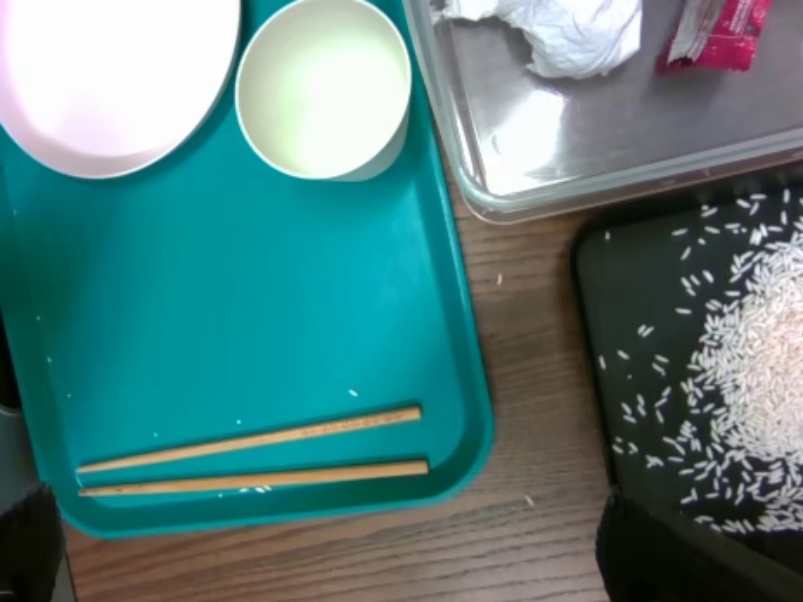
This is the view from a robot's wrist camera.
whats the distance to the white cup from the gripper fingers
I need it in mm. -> 199
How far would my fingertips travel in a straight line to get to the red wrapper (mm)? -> 254
